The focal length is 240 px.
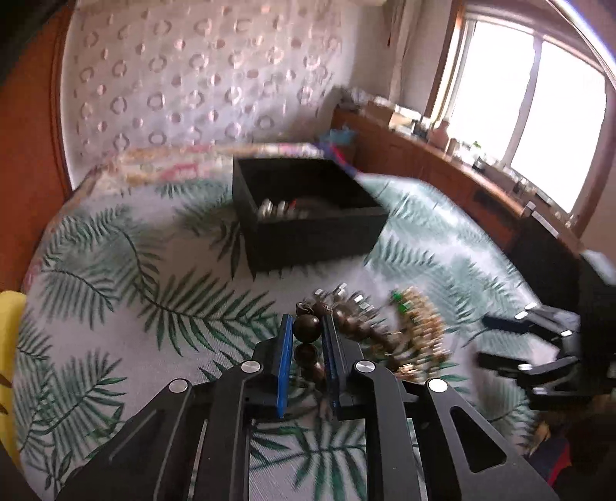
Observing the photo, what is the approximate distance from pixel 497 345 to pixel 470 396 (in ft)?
0.280

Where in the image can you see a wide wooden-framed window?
(531, 115)

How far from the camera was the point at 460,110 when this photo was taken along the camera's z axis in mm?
1369

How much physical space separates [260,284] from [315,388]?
0.095 meters

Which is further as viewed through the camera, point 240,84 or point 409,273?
point 240,84

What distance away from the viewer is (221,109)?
154.5 centimetres

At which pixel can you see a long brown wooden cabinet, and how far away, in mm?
(443, 169), 1183 mm

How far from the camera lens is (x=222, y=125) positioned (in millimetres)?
1647

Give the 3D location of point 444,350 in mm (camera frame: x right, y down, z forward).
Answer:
(123, 79, 176)

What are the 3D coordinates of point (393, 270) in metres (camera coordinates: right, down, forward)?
(0.090, 0.009, 0.237)

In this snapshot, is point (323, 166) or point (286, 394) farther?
point (323, 166)

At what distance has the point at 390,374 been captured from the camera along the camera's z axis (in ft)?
0.236

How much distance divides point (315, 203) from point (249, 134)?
6.337ft

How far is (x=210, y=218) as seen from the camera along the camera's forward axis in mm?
242

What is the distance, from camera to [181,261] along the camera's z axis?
0.634 ft

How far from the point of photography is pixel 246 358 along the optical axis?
14.6cm

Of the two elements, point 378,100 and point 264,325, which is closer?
point 264,325

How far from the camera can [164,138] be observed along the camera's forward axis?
1.480 m

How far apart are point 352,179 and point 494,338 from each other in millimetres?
246
